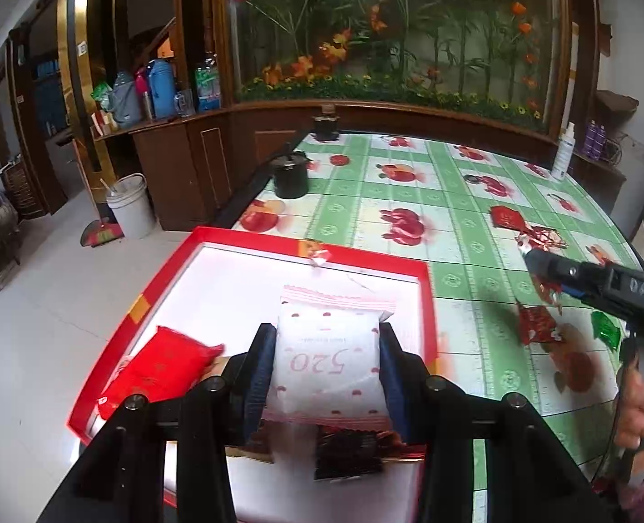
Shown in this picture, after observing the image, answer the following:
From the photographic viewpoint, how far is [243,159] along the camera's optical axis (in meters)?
1.493

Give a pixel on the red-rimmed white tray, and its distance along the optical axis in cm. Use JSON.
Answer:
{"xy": [422, 305], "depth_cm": 25.7}

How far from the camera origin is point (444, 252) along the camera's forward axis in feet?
1.096

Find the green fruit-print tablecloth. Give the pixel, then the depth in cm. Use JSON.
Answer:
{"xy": [465, 233], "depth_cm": 36.3}

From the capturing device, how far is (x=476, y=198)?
0.443 metres

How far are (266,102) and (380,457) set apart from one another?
1.492 m

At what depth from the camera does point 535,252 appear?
0.543ft

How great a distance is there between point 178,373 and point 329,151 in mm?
553

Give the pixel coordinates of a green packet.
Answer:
(606, 330)

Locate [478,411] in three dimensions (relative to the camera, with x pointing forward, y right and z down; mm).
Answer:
(66, 47, 46)

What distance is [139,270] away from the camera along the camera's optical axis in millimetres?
1424

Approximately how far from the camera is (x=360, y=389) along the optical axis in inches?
3.85

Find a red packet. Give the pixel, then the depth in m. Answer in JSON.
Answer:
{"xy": [538, 323], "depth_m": 0.238}

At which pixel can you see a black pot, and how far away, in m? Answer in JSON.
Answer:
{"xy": [291, 178], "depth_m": 0.418}

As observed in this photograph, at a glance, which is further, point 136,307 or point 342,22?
point 342,22

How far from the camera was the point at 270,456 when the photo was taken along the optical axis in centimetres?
12.9

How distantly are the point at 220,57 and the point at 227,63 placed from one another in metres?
0.056

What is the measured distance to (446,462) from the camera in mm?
47

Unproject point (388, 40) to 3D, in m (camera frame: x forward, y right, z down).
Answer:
(1.016, 0.323, -1.072)

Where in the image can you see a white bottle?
(563,153)

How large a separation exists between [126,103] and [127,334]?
1.686m

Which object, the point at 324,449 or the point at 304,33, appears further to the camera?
the point at 304,33

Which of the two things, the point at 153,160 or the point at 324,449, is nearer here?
the point at 324,449
